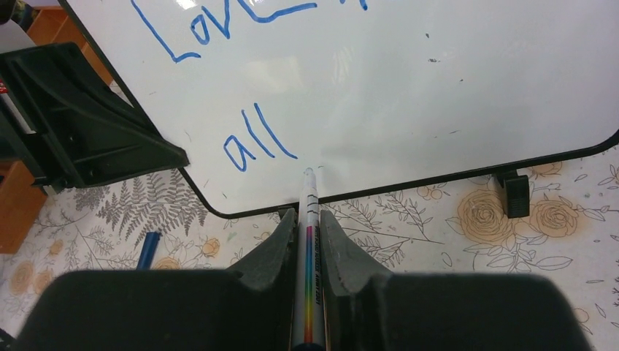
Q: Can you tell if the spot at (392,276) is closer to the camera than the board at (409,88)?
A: yes
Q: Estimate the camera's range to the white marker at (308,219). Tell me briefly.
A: Depth: 5.6 inches.
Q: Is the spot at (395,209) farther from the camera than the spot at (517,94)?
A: yes
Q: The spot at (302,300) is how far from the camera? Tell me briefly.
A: It's 3.7 inches away.
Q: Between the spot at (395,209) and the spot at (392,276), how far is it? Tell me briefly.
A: Roughly 8.9 inches in a straight line.
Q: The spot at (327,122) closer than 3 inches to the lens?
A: no
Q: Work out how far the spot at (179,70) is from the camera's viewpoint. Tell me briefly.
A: Estimated at 8.3 inches.
